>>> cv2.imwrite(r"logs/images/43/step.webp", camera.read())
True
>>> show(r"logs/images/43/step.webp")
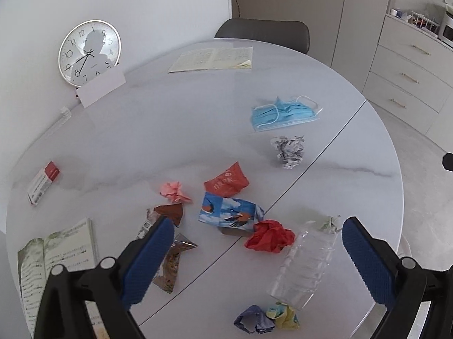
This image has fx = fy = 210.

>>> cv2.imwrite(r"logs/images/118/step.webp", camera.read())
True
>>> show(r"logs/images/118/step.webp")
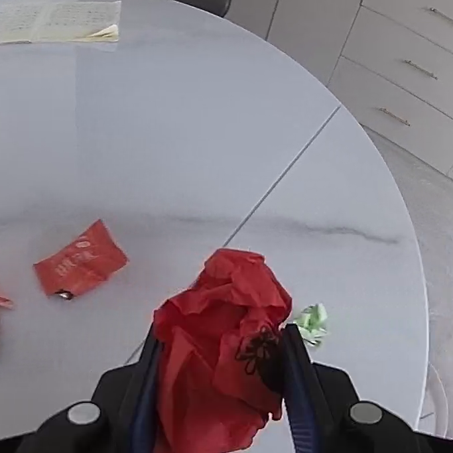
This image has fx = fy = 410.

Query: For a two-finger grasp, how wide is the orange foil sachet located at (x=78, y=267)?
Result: approximately 4.3cm
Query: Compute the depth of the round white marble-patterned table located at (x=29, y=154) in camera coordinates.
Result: approximately 41.4cm
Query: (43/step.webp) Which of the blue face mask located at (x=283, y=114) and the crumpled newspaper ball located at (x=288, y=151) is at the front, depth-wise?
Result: the crumpled newspaper ball
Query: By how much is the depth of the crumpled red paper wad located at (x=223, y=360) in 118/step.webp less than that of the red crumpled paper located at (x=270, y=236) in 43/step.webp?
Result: 16.8cm
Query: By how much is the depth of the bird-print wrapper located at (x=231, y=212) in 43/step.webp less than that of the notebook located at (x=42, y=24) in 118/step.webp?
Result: 31.7cm
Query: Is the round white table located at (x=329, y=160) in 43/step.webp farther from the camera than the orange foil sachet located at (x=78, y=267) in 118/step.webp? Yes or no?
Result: yes
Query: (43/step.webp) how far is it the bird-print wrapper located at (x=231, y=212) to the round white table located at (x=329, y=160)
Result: approximately 23.2cm
